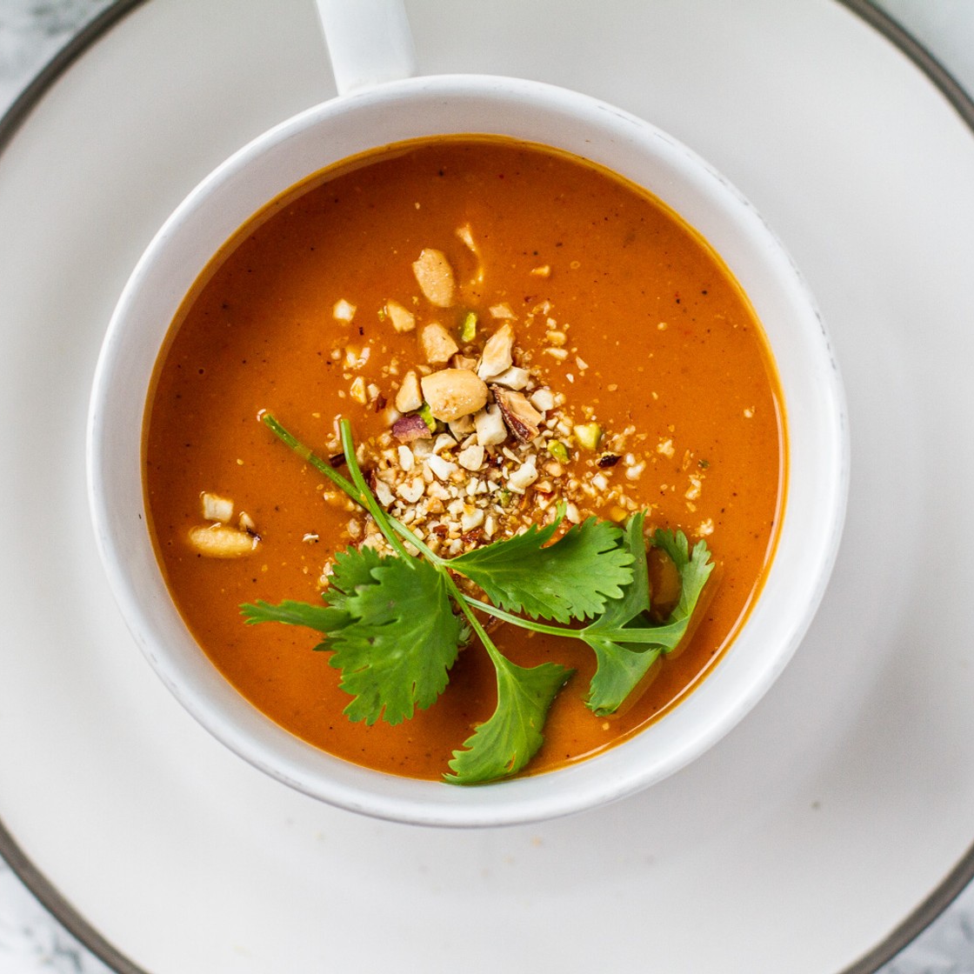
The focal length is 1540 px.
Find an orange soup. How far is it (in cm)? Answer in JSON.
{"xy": [457, 422], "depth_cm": 23.5}
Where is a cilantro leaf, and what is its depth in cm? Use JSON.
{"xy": [633, 626], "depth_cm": 23.0}
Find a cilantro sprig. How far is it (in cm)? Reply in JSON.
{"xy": [520, 587], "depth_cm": 22.8}
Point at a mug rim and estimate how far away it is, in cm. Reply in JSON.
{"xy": [381, 785], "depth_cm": 23.0}
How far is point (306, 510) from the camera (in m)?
0.235
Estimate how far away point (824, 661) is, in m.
0.240
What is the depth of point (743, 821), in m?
0.244
